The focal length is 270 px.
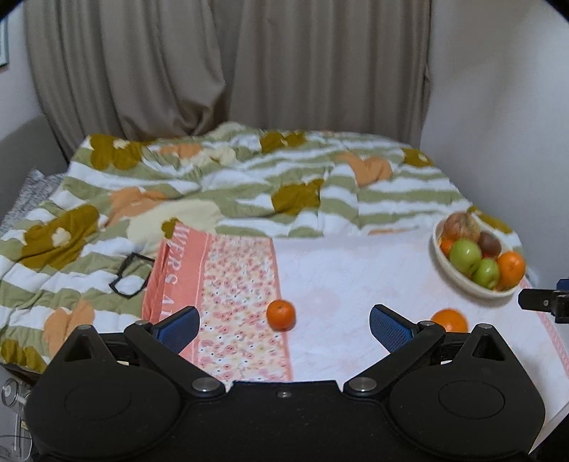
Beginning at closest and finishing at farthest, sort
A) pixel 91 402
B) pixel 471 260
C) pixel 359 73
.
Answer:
pixel 91 402 < pixel 471 260 < pixel 359 73

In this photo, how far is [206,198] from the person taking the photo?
2.664ft

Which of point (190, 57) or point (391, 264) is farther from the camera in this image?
point (190, 57)

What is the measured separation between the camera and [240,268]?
39.4 cm

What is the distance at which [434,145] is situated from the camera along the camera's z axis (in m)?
1.22

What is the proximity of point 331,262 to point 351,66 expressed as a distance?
1.26 m

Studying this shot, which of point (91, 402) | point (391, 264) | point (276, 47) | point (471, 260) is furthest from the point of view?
point (276, 47)

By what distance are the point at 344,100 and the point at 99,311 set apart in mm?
1472

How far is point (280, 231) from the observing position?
0.74 m

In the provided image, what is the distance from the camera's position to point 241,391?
6.0 centimetres

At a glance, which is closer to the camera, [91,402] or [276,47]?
[91,402]

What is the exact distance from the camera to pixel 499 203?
0.83 metres

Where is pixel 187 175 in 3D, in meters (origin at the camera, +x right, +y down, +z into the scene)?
(-0.351, -0.262, 0.896)

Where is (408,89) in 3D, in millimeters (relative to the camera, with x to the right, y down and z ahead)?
(709, -911, 1211)

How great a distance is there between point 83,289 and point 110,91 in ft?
3.43

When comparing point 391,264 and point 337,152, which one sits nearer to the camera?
point 391,264

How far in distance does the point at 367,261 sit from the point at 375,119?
134.3 centimetres

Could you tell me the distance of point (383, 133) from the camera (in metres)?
1.46

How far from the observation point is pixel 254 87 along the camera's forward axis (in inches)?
46.68

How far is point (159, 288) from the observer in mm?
347

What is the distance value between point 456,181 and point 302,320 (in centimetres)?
121.1

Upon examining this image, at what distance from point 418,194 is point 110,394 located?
3.359 ft

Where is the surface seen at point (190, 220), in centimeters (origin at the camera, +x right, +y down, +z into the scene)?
(-27.1, -8.0, 73.1)
